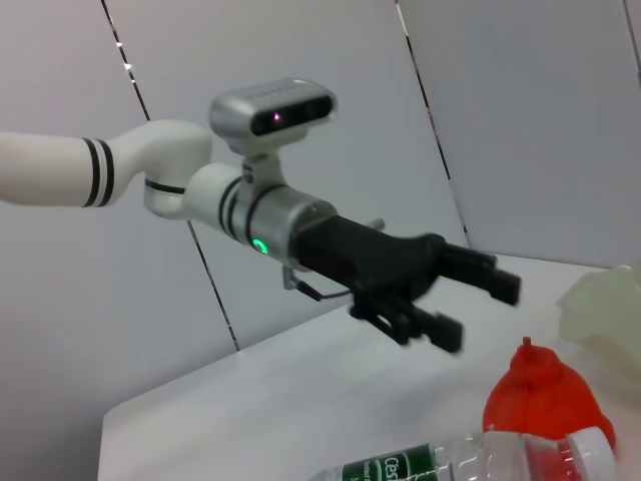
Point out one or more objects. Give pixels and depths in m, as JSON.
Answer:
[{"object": "bottle", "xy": [471, 463], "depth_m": 0.348}, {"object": "orange", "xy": [540, 400], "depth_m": 0.395}]

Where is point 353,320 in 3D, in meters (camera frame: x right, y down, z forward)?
(0.036, 0.109, 0.844)

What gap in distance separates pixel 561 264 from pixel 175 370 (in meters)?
0.550

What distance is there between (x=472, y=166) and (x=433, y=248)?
0.516m

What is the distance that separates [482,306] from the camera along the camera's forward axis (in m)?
0.733

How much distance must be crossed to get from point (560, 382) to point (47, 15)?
2.429 ft

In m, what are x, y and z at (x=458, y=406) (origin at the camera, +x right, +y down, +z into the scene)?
(0.112, 0.141, 0.522)

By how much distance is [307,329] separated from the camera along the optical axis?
0.873 m

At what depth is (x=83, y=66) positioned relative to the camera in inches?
31.47

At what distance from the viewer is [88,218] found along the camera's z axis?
82.2 centimetres

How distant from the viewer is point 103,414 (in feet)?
2.785

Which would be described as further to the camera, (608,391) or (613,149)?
(613,149)

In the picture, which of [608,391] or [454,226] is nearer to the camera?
[608,391]

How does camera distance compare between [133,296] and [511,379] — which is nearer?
[511,379]

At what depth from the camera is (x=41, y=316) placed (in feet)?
2.677

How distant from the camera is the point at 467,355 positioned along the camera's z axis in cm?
61.5

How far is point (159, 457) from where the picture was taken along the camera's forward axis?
62.4cm

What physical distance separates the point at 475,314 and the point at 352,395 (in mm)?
194
